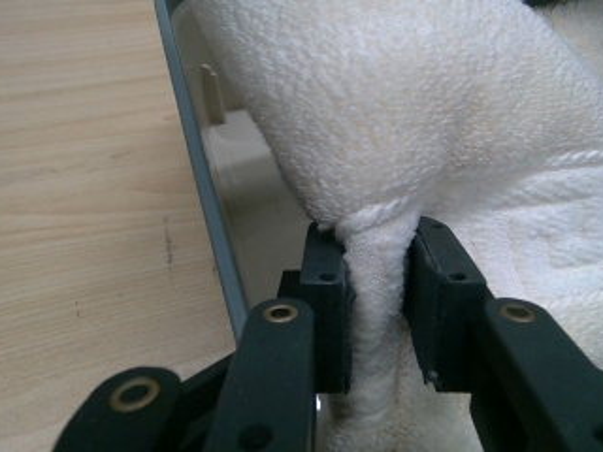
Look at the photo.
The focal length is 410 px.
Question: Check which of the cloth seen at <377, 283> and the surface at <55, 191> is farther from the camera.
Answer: the surface at <55, 191>

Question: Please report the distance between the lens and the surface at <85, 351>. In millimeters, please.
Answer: 186 mm

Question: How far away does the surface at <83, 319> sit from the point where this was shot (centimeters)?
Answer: 19.4 cm

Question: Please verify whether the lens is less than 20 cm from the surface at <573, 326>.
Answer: yes

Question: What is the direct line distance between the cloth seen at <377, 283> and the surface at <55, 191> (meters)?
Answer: 0.214 m

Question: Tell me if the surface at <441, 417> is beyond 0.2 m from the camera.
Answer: no

